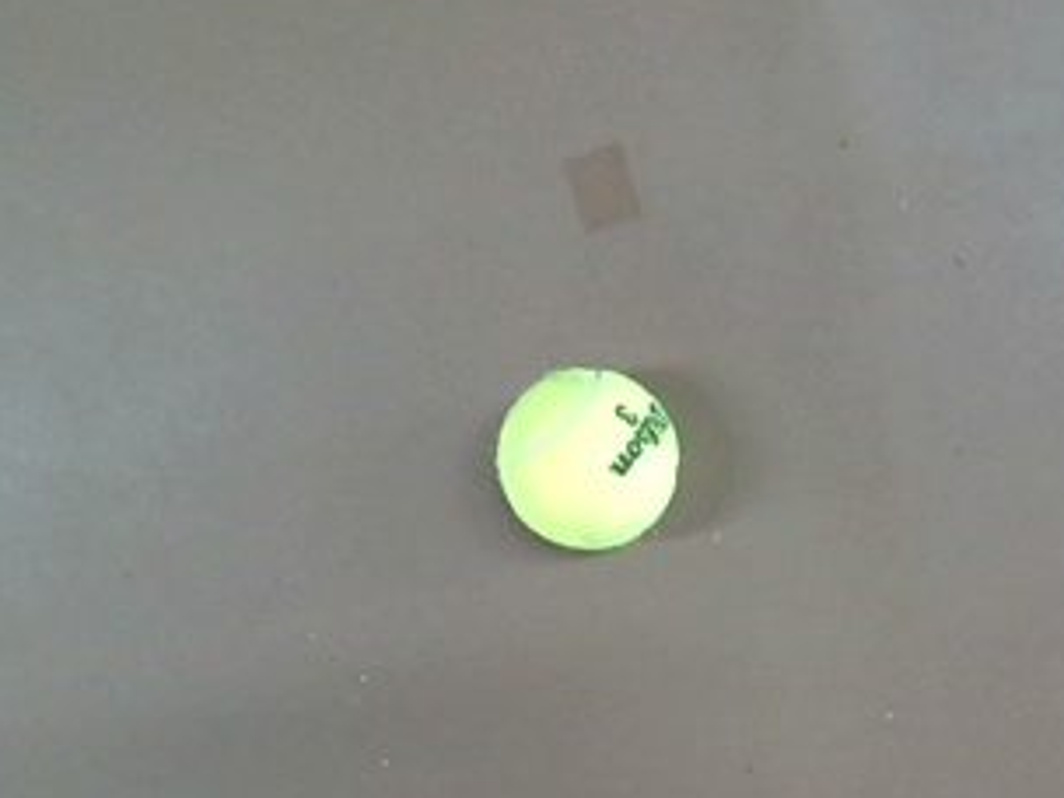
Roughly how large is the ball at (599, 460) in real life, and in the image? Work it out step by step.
Physical span ≈ 6.8 cm
Edge pixels: (495, 460), (680, 460)
Span in pixels = 680 − 495 = 185 px
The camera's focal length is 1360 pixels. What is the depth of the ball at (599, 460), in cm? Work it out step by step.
Depth = focal length × physical span / span in pixels = 1360 × 6.8 / 185 = 50.0 cm
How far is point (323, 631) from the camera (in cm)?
56.1
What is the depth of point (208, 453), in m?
0.551
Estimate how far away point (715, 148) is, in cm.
52.6
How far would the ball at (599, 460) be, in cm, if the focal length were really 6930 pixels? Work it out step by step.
Depth = focal length × physical span / span in pixels = 6930 × 6.8 / 185 = 254.7 cm
